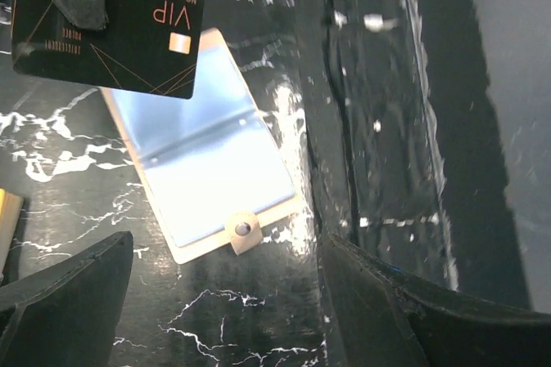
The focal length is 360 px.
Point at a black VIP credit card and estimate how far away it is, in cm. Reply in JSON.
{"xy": [107, 41], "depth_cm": 16.4}
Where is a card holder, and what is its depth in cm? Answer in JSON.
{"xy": [205, 163], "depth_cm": 26.4}
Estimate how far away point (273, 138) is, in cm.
27.4
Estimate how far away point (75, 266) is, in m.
0.104
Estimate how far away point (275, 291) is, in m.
0.257
